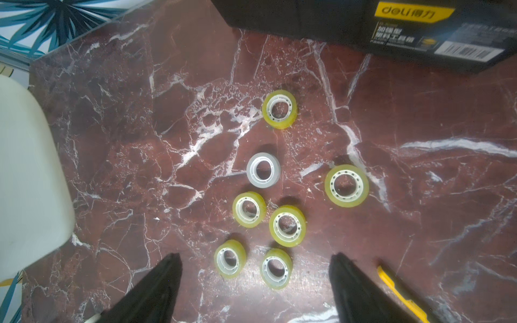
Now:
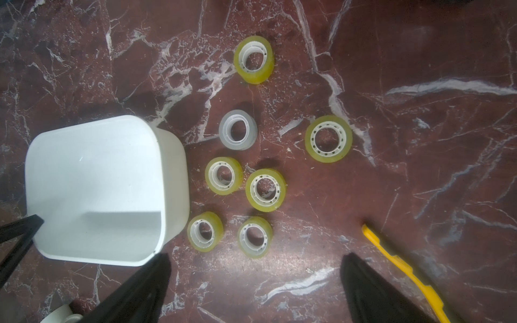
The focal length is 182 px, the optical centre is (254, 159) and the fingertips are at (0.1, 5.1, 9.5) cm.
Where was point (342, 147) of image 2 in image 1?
[359, 194]
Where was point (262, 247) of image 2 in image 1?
[282, 279]
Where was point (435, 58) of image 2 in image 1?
[447, 118]
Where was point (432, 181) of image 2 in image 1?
[445, 231]
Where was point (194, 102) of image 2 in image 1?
[224, 140]
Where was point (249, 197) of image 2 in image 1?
[271, 232]
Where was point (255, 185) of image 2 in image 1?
[277, 220]
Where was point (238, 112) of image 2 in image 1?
[264, 155]
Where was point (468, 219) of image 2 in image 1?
[482, 270]
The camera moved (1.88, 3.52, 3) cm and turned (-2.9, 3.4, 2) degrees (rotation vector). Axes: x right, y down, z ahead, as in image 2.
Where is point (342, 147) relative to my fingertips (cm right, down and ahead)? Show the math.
Match in image 1: (359, 194)
Lens distortion: small, but non-square pixels can throw off triangulation
Depth ≈ 19.4 cm
Right of the camera ≈ 9.4 cm
Down from the camera ≈ -1.1 cm
From the fingertips = (right, down, depth) - fingertips = (9.4, -1.1, 19.4) - (0.1, 5.1, 9.5) = (9.3, -6.2, 9.9) cm
Between the fingers? no
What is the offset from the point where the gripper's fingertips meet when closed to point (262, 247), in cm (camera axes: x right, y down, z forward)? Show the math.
Match in image 1: (282, 279)
Lens distortion: small, but non-square pixels can throw off triangulation
Depth ≈ 22.3 cm
Right of the camera ≈ 0.9 cm
Down from the camera ≈ 10.1 cm
From the fingertips = (right, down, depth) - fingertips = (0.9, 10.1, 22.3) - (0.1, 5.1, 9.5) = (0.8, 5.0, 12.8) cm
Between the fingers? no
